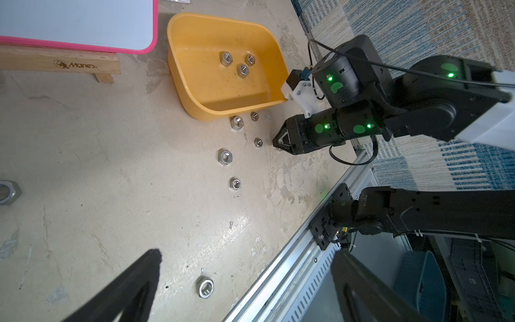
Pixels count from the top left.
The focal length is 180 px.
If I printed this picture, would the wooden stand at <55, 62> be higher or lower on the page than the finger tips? Higher.
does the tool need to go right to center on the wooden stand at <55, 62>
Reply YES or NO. NO.
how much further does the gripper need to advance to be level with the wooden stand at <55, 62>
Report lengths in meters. 0.15 meters.
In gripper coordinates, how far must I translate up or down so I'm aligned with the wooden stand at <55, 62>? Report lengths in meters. Up: 0.08 meters.
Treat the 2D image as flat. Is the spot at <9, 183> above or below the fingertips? Above.
